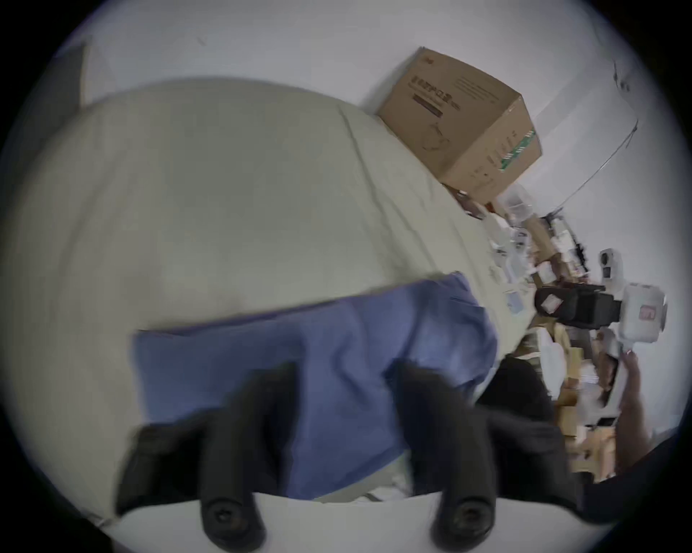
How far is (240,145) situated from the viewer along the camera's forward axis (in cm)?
27.6

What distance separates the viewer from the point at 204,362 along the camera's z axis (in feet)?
0.431

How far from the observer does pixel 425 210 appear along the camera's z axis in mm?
445

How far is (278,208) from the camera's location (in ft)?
0.809

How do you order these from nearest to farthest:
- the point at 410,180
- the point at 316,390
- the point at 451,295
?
the point at 316,390, the point at 451,295, the point at 410,180

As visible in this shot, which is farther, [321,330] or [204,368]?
[321,330]

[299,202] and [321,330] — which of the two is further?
[299,202]

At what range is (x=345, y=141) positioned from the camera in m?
0.455

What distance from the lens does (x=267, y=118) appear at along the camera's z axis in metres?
0.361

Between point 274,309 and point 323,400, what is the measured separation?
0.096 meters

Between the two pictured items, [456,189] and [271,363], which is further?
[456,189]

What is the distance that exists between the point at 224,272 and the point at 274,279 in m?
0.051

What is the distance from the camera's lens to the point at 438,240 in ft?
1.316

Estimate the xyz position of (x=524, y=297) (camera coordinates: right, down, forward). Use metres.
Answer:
(0.650, 0.072, 0.561)

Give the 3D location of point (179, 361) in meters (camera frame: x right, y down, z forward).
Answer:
(-0.130, 0.066, 0.116)

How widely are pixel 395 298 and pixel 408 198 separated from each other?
11.70 inches

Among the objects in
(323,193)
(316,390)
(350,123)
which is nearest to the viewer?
(316,390)

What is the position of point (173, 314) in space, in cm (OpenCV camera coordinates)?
(-15.3, 3.2, 13.8)

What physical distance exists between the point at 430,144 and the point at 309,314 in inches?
32.95

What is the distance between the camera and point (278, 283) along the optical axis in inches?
7.90

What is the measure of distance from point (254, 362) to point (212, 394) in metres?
0.047

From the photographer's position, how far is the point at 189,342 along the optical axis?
12.8cm

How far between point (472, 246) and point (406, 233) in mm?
278
